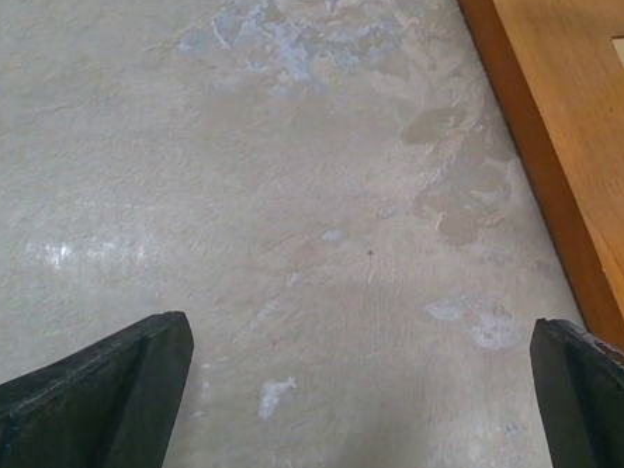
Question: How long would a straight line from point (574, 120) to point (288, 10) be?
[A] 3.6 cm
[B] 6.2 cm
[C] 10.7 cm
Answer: [C]

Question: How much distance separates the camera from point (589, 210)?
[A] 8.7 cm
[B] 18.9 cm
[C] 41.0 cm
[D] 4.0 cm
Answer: [B]

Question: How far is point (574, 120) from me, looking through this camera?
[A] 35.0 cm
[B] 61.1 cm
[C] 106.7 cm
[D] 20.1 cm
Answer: [D]

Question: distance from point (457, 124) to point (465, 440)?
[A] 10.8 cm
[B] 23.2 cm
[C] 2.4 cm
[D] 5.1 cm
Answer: [A]

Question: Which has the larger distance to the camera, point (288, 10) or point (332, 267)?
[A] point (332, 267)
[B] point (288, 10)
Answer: [B]

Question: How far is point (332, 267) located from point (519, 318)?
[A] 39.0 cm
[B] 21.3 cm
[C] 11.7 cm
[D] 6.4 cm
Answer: [D]

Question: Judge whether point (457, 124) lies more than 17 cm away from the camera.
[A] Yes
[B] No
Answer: [A]

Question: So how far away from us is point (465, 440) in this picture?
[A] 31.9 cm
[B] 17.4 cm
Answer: [B]

